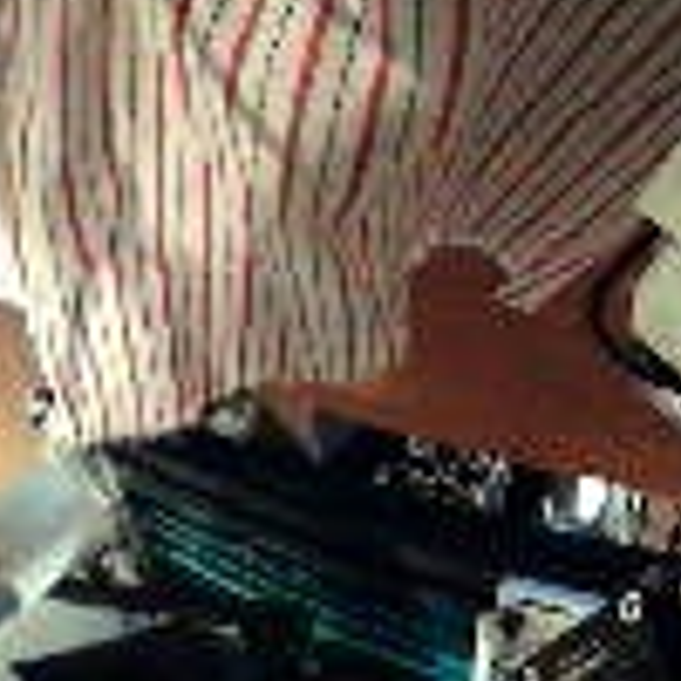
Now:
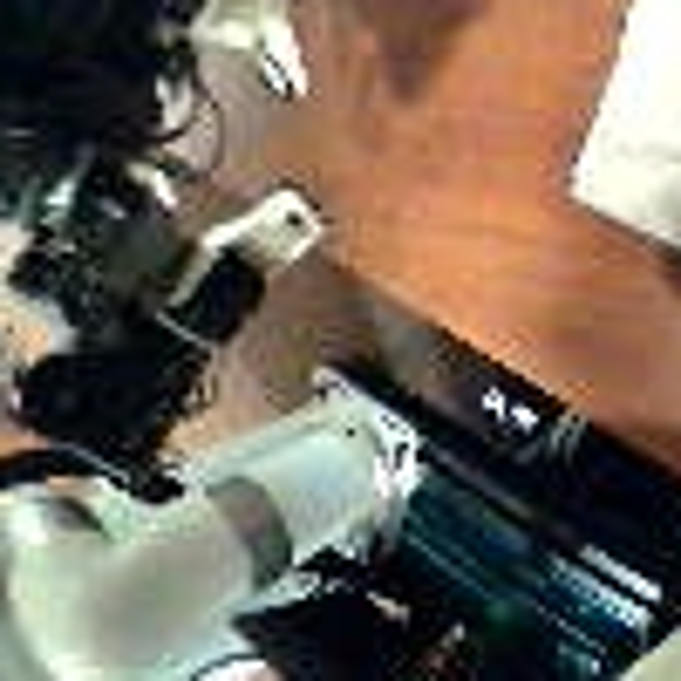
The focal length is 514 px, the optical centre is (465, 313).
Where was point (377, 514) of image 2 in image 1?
[106, 530]
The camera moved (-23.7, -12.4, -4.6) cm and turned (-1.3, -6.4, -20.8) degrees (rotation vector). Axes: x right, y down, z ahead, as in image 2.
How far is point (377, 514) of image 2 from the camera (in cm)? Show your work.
Same point in image 1: (106, 530)
Lens distortion: too large to triangulate
Depth ≈ 47.3 cm
